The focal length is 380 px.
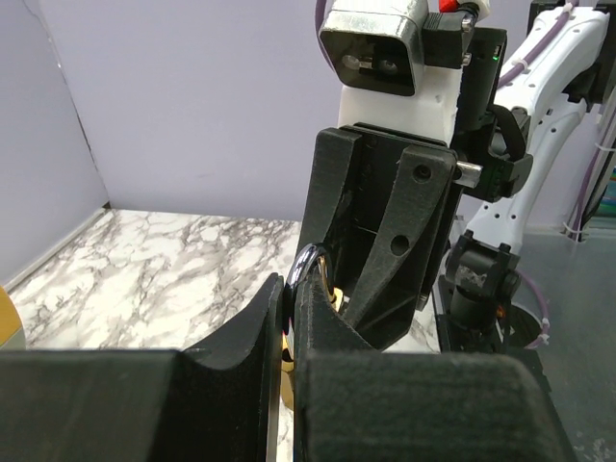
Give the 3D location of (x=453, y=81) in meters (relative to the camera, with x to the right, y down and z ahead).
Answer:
(0.063, -0.069, 0.166)

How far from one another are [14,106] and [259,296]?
0.79m

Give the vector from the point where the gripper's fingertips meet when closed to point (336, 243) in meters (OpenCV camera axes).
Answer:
(0.019, -0.015, 0.032)

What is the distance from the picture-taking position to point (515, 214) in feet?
1.50

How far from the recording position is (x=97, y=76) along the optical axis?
759 millimetres

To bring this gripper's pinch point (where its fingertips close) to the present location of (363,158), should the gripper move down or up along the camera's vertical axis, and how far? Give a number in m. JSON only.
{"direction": "up", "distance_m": 0.055}

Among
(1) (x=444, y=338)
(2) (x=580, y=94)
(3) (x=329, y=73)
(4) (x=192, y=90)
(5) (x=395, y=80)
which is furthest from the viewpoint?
(4) (x=192, y=90)

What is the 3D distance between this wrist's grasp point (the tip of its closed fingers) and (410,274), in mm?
68

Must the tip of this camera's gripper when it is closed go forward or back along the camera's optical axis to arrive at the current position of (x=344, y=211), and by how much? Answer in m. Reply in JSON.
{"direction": "forward", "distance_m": 0.031}

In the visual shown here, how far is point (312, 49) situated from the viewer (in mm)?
675

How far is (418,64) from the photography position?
155mm

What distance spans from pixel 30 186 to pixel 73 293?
0.24 metres

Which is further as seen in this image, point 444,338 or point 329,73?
point 329,73

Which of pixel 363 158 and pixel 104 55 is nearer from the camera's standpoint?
pixel 363 158

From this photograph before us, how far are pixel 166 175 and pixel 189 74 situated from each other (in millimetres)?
241

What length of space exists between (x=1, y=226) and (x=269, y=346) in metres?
0.79

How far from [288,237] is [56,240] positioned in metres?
0.48

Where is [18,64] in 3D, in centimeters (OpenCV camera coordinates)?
(-52.4, -30.8, 66.9)

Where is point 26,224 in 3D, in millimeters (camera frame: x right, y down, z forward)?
(-539, -22, 705)

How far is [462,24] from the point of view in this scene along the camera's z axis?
0.459 ft

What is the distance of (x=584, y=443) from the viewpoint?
0.41m

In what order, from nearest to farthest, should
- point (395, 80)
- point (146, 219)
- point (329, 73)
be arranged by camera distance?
point (395, 80)
point (329, 73)
point (146, 219)

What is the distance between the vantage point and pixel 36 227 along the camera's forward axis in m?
0.73

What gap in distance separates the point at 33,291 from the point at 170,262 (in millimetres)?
229

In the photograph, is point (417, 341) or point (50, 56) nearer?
point (417, 341)

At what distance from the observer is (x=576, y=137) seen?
67.2 cm

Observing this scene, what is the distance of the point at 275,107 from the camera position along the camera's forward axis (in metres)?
0.74
